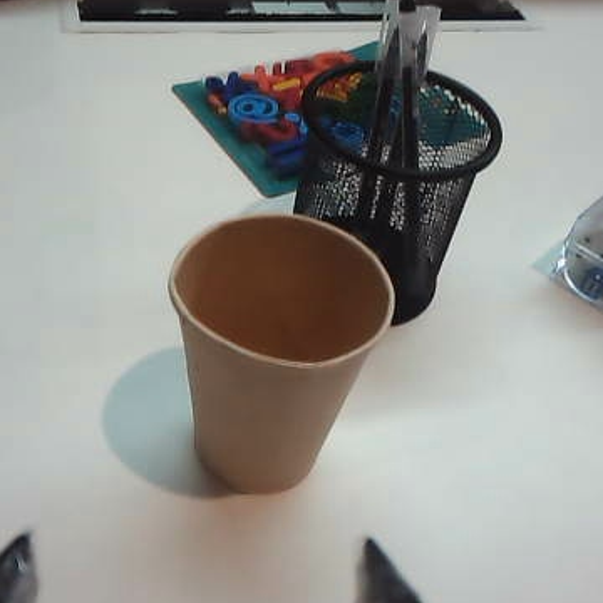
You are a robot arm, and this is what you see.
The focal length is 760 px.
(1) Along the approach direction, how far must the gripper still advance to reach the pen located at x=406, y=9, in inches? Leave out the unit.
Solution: 11.1
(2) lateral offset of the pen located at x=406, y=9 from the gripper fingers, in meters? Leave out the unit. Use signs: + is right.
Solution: +0.067
